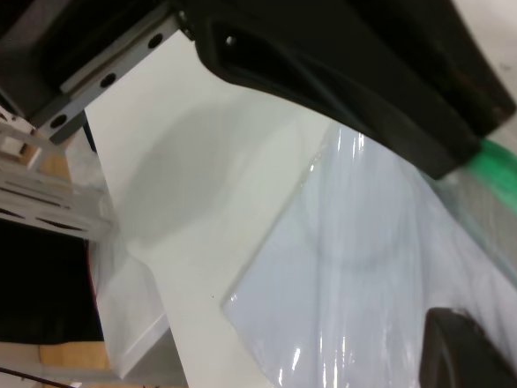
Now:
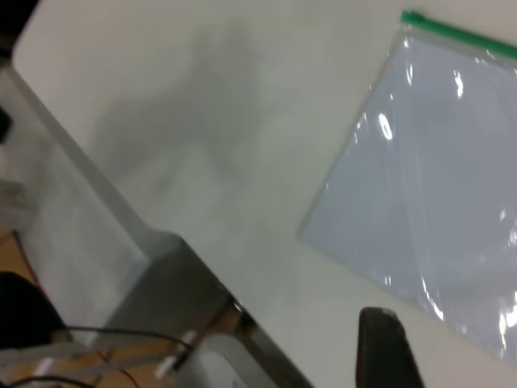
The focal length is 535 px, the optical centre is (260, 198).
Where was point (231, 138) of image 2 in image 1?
[224, 171]
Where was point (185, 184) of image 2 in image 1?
[170, 219]
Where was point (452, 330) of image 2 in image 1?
out of view
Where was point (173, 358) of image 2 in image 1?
out of view
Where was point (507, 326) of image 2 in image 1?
out of view
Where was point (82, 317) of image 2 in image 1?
[118, 348]
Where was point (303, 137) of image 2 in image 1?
[295, 180]
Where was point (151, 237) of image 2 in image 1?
hidden
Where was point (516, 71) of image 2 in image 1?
out of view
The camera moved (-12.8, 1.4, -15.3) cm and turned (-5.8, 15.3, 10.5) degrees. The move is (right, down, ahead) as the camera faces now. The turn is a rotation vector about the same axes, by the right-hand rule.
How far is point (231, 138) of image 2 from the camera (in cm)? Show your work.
In image 1: (224, 171)
Lens distortion: small
Without the rotation = (224, 171) rotated by (5.8, -15.3, -10.5) degrees = (64, 134)
Parallax in x = 64 - 231 = -167 px
Pixels from centre = 64 - 260 = -196 px
Depth = (focal length * move right - pixels from centre * move ahead) / parallax = (535 * (-12.8) - (-196) * (-15.3)) / (-167) = (-6848 - 2998.8) / (-167) = -9846.8 / (-167) = 59.0 cm
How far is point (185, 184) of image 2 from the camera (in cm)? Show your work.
In image 1: (170, 219)
Lens distortion: small
Without the rotation = (170, 219) rotated by (5.8, -15.3, -10.5) degrees = (14, 196)
Parallax in x = 14 - 185 = -171 px
Pixels from centre = 14 - 260 = -246 px
Depth = (focal length * move right - pixels from centre * move ahead) / parallax = (535 * (-12.8) - (-246) * (-15.3)) / (-171) = (-6848 - 3763.8) / (-171) = -10611.8 / (-171) = 62.1 cm
